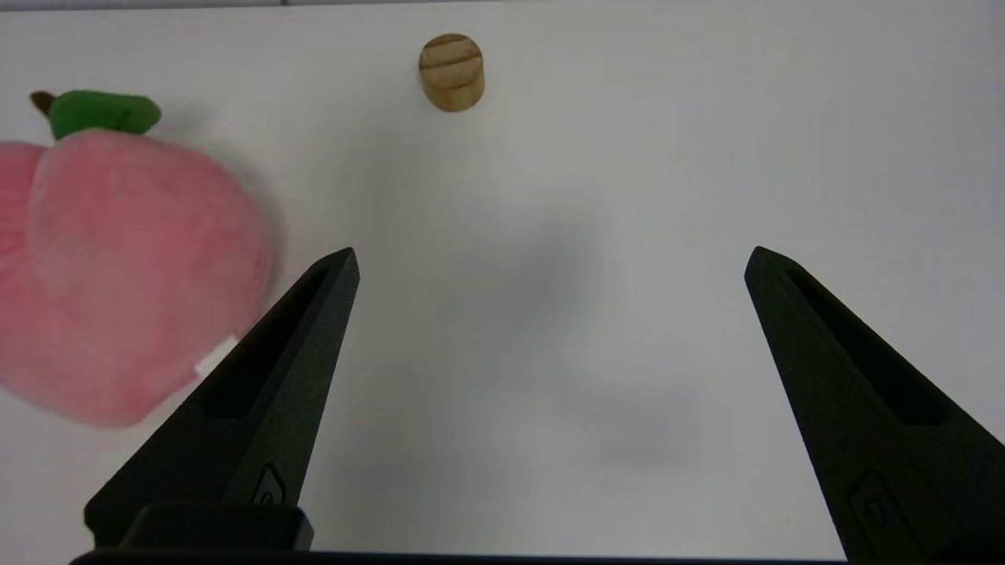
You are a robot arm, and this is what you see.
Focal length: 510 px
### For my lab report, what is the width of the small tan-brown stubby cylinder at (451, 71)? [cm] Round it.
About 3 cm across.

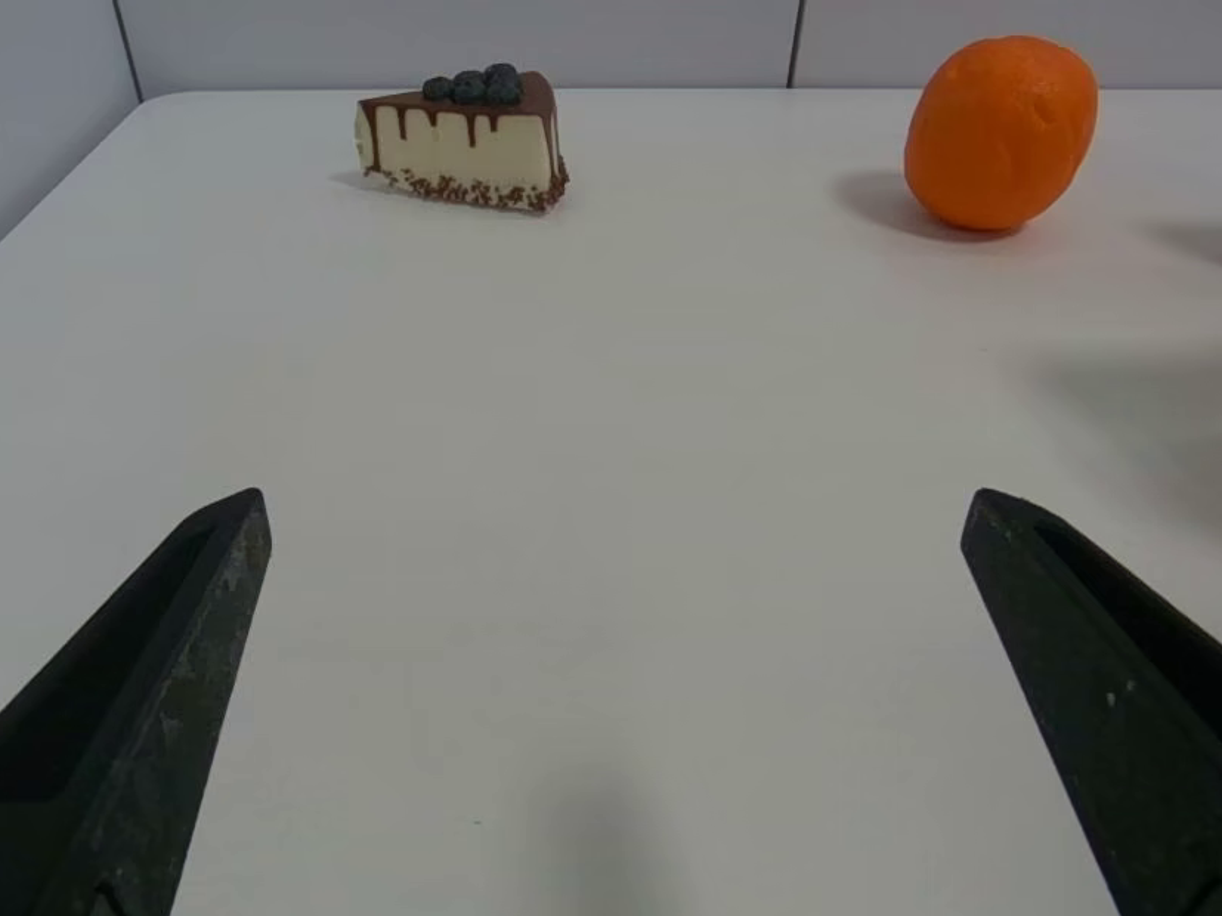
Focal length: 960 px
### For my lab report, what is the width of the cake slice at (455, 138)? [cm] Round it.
About 6 cm across.

